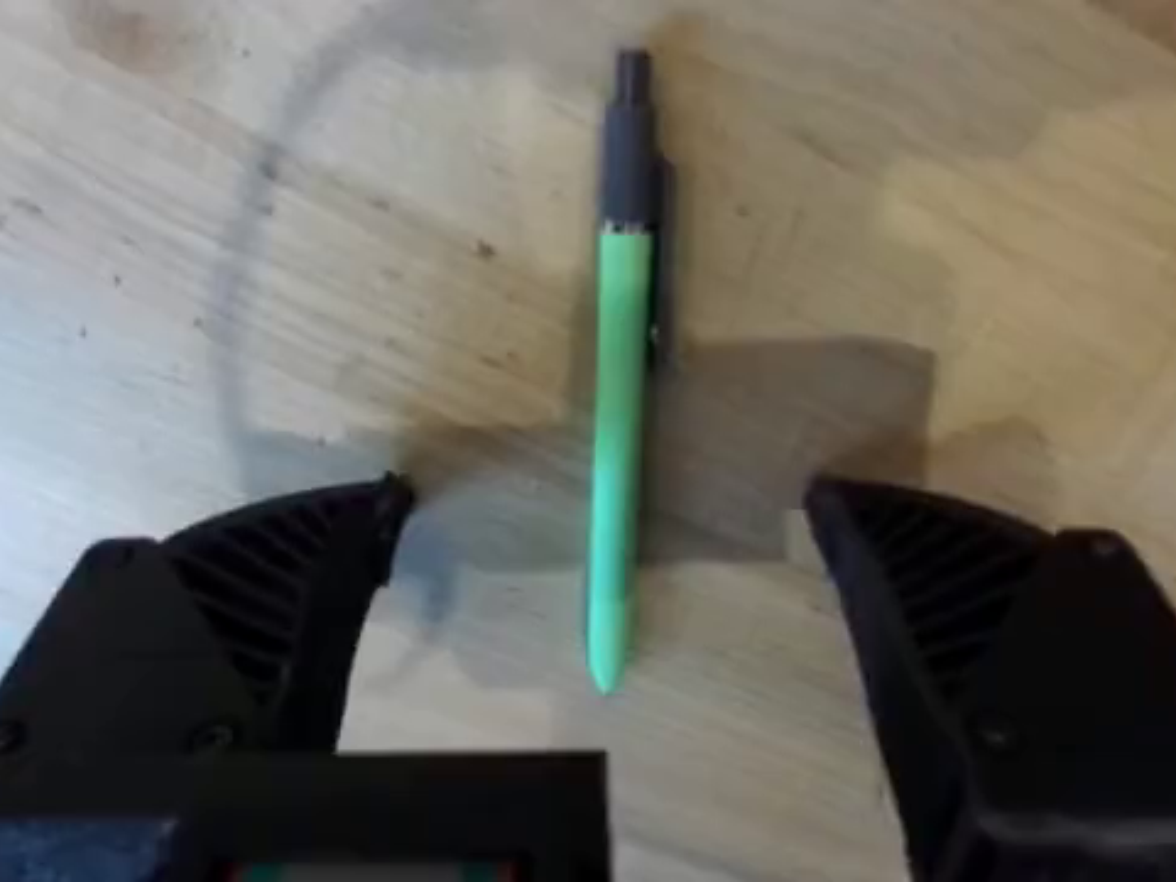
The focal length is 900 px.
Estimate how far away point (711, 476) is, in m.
0.205
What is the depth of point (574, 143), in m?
0.177
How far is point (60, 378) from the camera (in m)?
0.194
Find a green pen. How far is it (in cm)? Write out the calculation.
Position in the image: (623, 390)
Endpoints: (609, 692), (637, 51)
Size in the image = √((637 − 609)² + (692 − 51)²) = 642 px
Actual size ≈ 14.0 cm
Depth = focal length × actual size / size in the image = 900 × 14.0 / 642 = 19.6 cm
